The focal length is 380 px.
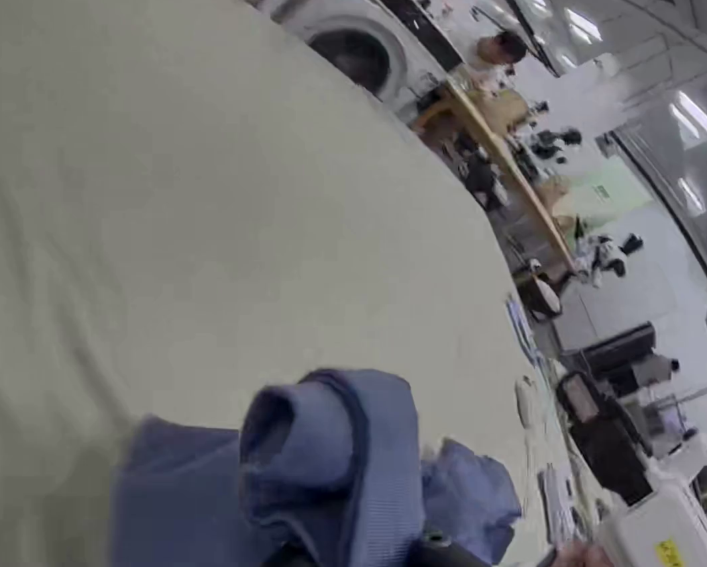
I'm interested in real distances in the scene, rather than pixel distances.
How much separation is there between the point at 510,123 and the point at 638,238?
8.770ft

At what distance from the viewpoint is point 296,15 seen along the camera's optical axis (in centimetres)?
113.0

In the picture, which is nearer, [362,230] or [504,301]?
[362,230]

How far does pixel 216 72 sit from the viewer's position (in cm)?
46.6

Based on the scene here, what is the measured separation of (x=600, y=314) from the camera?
13.955ft

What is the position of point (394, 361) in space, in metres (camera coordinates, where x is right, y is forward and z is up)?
(0.048, 0.443, -0.092)

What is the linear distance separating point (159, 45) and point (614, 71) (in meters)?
7.360

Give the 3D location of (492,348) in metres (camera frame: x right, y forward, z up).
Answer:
(0.287, 0.748, -0.128)

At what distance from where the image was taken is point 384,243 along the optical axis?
22.79 inches

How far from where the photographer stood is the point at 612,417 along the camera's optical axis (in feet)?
0.804

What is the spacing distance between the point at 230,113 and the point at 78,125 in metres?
0.209

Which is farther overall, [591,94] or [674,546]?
[591,94]

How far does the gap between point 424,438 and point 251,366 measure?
0.784 feet

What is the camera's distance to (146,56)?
14.53 inches

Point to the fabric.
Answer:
(349, 494)

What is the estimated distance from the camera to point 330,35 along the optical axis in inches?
47.80

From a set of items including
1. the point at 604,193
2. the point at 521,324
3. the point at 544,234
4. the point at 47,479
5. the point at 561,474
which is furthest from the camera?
the point at 604,193

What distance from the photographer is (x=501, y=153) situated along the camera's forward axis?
1622 millimetres
